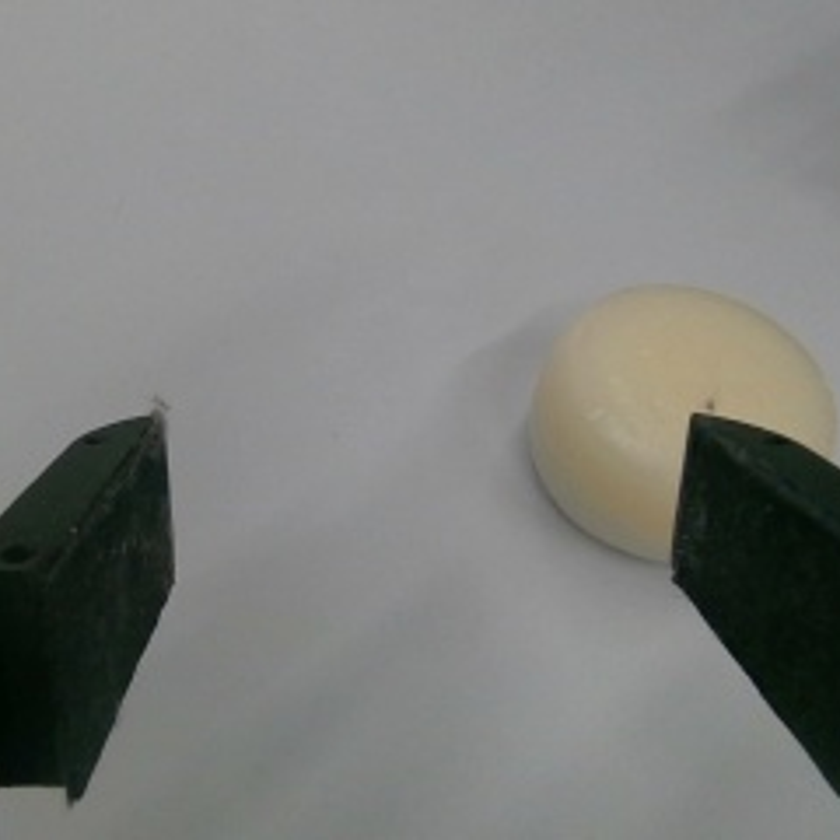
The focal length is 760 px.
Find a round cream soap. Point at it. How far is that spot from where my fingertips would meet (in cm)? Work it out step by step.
Where the fingertips would meet: at (408, 470), depth: about 11.4 cm
Round cream soap: at (670, 355), depth: about 17.4 cm
Forward = object depth - fingertip depth = 17.4 - 11.4 = 6.0 cm
Right of the fingertips: about 6.5 cm
Down from the fingertips: about -2.2 cm
Distance = sqrt(forward^2 + right^2 + down^2) = sqrt(6.0^2 + 6.5^2 + (-2.2)^2) = 9.1 cm
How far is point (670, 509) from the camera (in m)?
0.16
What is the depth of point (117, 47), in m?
0.30
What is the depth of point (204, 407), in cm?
20.4
